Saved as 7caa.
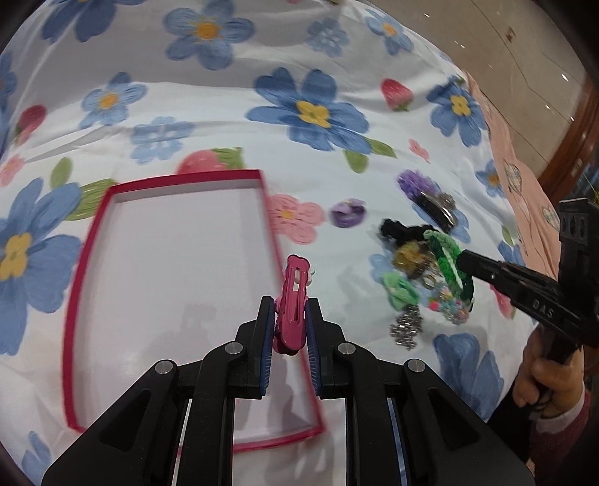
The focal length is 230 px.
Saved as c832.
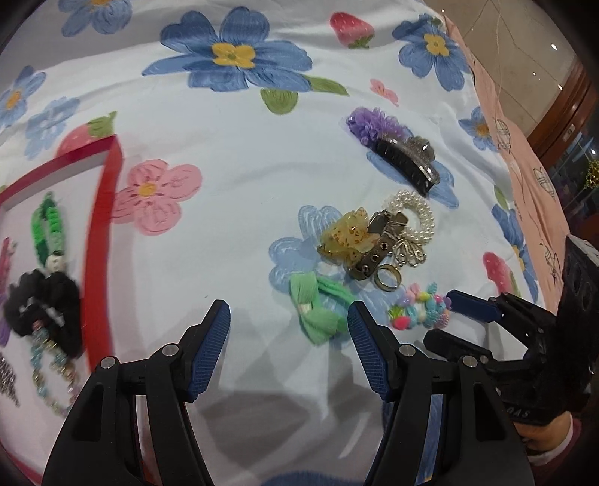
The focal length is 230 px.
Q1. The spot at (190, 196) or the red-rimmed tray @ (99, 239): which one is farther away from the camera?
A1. spot at (190, 196)

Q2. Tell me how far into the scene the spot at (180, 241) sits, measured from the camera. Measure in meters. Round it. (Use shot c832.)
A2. 0.14

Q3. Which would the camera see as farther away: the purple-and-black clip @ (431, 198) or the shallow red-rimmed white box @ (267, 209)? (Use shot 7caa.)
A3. purple-and-black clip

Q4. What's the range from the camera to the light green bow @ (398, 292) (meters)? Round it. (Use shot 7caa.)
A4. 0.23

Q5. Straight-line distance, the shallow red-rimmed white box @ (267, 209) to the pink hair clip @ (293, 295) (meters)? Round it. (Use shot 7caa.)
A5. 0.14

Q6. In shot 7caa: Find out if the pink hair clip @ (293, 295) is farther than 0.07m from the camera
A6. yep

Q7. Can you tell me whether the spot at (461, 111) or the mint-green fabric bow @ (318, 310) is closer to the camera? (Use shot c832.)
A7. mint-green fabric bow @ (318, 310)

